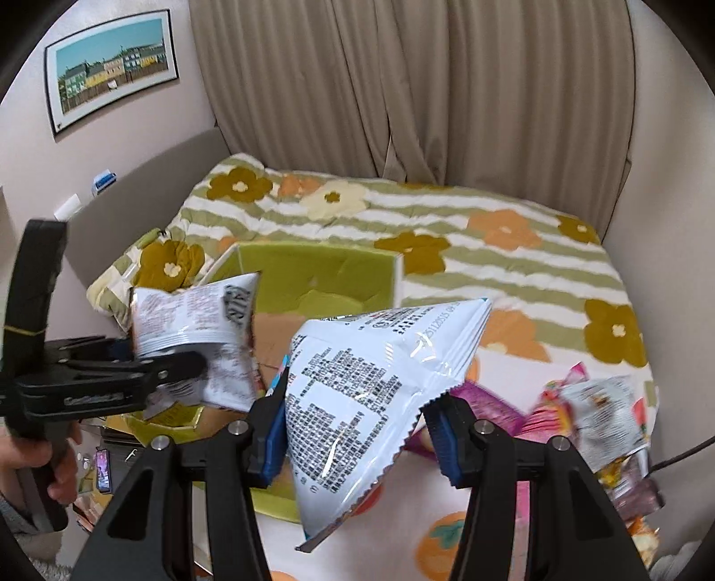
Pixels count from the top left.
1. Please report the distance between the lens and the point at (497, 232). Measure in centimetres.
82.0 cm
2. Give the depth of the box at pixel (322, 273) relative to the camera. Measure in centimetres.
36.4 cm
3. distance camera the point at (561, 208)
Measure in centimetres.
98.7 cm
4. From the green striped flowered quilt at pixel (492, 233), how far is the point at (497, 232) (centimetres)?
2.3 cm
5. depth from camera for the green striped flowered quilt at pixel (492, 233)
Measure in centimetres.
81.6 cm
6. If you stretched a string from the box at pixel (322, 273) straight to the point at (561, 208), how long would it be (centimetres)?
127.2 cm
